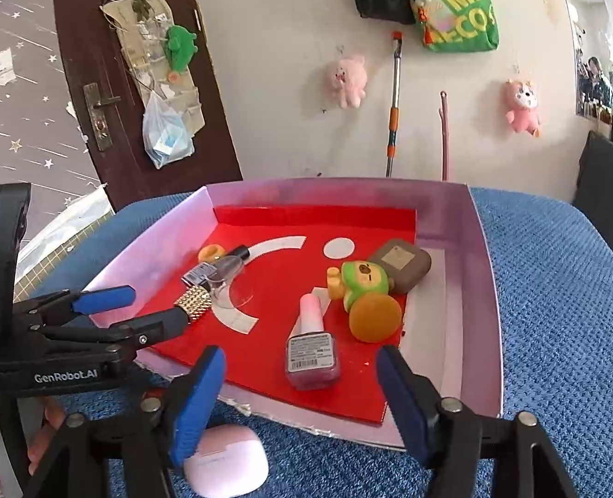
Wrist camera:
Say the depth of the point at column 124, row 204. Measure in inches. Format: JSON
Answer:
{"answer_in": 34}
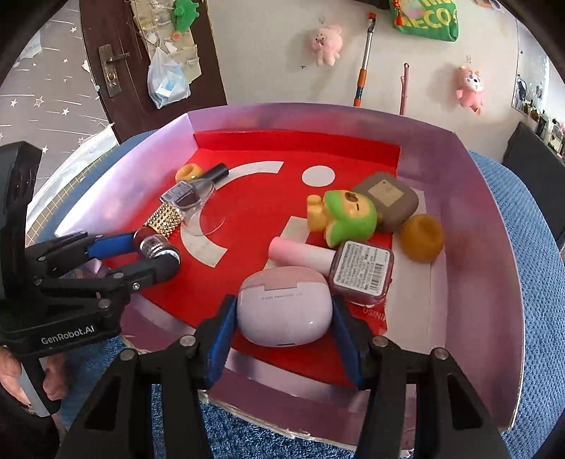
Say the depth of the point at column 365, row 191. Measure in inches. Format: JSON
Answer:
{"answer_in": 6}
